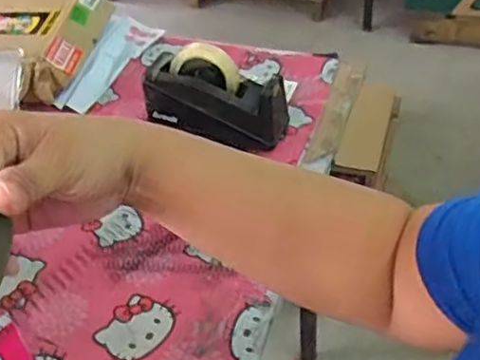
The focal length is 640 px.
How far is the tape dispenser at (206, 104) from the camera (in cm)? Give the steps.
Edge pixels: (143, 74), (289, 121)
Actual span ≈ 21.8 cm
Apparent span = sqrt((289 - 143)^2 + (121 - 74)^2) = 153 px
Depth = focal length * actual span / apparent span = 640 * 21.8 / 153 = 91.2 cm
